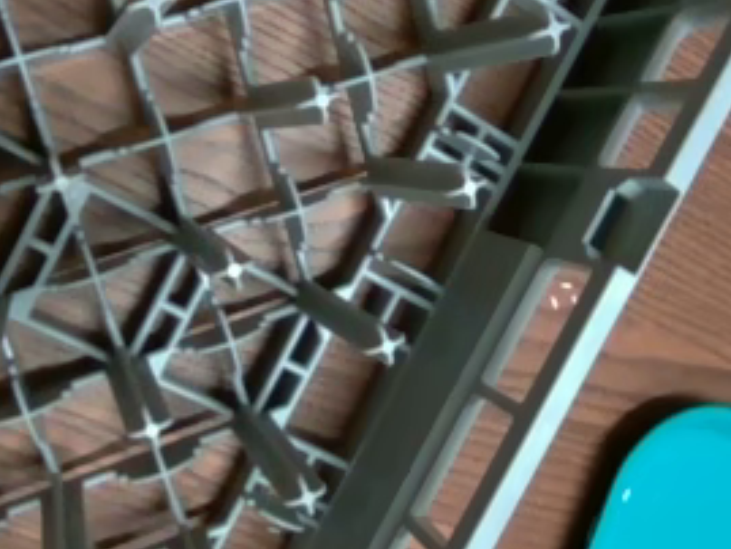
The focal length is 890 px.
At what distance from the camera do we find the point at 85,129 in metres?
0.31

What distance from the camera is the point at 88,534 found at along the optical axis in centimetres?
32.7

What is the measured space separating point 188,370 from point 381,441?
0.08 meters

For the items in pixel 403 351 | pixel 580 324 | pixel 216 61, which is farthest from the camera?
pixel 403 351

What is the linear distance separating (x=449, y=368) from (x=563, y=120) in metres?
0.11

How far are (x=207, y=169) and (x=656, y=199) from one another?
155 millimetres

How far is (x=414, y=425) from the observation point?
334mm

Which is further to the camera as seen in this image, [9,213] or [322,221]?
[322,221]

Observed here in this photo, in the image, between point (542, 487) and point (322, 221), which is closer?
point (322, 221)

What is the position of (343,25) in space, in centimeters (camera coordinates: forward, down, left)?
(33.1, -9.2, 0.9)

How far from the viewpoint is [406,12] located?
0.34 m

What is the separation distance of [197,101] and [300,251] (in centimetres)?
6.7

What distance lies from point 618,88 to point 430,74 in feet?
0.23

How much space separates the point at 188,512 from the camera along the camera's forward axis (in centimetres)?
34.0

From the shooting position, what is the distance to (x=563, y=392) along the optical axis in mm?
277

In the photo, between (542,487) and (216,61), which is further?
(542,487)

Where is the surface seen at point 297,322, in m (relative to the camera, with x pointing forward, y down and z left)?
(0.338, 0.018, 0.027)

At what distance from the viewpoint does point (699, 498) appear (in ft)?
1.43

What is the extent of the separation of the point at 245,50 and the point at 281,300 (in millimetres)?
93

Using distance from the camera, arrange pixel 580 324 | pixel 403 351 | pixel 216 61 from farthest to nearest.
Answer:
1. pixel 403 351
2. pixel 216 61
3. pixel 580 324

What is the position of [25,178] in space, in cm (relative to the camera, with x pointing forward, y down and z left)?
(29.4, -3.3, 11.6)

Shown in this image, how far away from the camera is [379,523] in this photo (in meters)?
0.32

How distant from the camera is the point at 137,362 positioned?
0.32m
